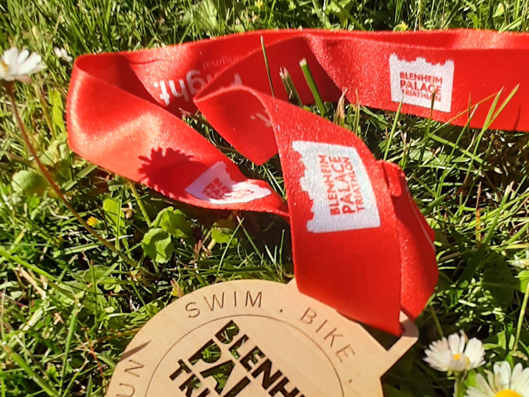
The camera is separated from the flower stem at column 49, row 175 by 24 cm.
